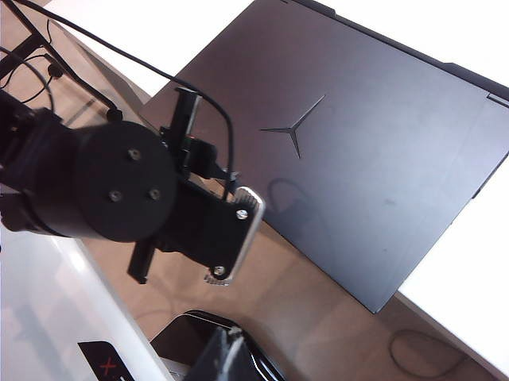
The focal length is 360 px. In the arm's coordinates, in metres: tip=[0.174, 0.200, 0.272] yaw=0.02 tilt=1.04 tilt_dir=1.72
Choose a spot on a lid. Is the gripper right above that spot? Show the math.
Lid: at (374, 151)
Going straight down, the gripper lands at: (313, 362)
Error right in the picture ~ 0.072 m
Error up in the picture ~ 0.190 m
Picture right, in the arm's axes = (cos(yaw), sin(yaw)) = (cos(0.02), sin(0.02)) = (1.000, 0.020)
Picture up, in the arm's axes = (-sin(yaw), cos(yaw)) = (-0.020, 1.000)
Move = error right * picture right + error up * picture up = 0.072 * (1.000, 0.020) + 0.190 * (-0.020, 1.000) = (0.068, 0.191) m
New position = tip + move = (0.174, 0.200) + (0.068, 0.191) = (0.242, 0.391) m
Length of the move = sqrt(0.068**2 + 0.191**2) = 0.203 m
Lined up (within 0.02 m)? 0.203 >= 0.02, so no
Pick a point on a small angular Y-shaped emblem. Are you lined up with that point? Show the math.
Small angular Y-shaped emblem: at (293, 129)
Going straight down, the gripper lands at: (313, 362)
Error right in the picture ~ -0.007 m
Error up in the picture ~ 0.226 m
Picture right, in the arm's axes = (cos(yaw), sin(yaw)) = (cos(0.02), sin(0.02)) = (1.000, 0.020)
Picture up, in the arm's axes = (-sin(yaw), cos(yaw)) = (-0.020, 1.000)
Move = error right * picture right + error up * picture up = -0.007 * (1.000, 0.020) + 0.226 * (-0.020, 1.000) = (-0.012, 0.226) m
New position = tip + move = (0.174, 0.200) + (-0.012, 0.226) = (0.162, 0.426) m
Length of the move = sqrt((-0.012)**2 + 0.226**2) = 0.226 m
Lined up (within 0.02 m)? 0.226 >= 0.02, so no
